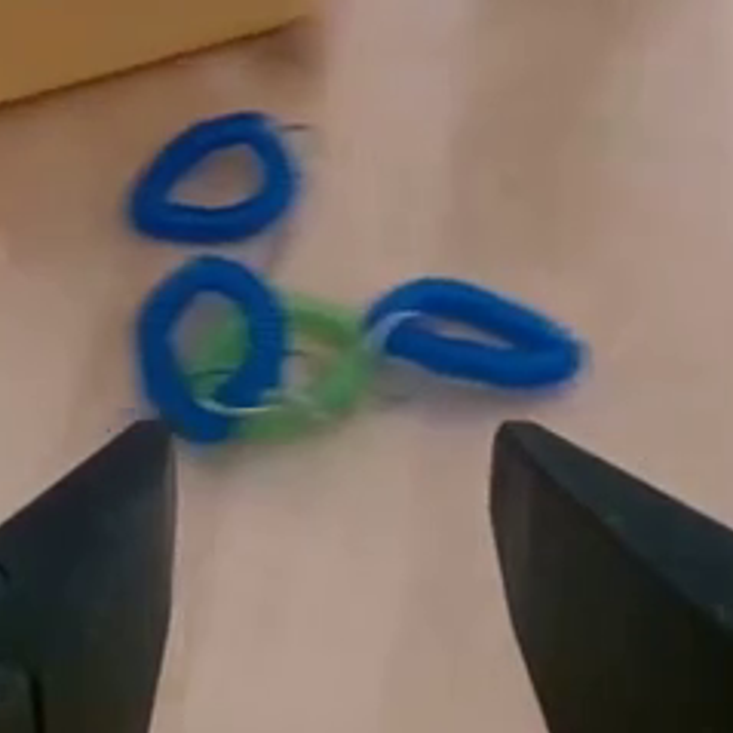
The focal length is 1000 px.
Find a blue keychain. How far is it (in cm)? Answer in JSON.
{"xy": [188, 225], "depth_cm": 30.1}
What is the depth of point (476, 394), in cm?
27.7
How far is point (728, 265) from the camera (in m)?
0.31
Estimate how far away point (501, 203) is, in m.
0.32
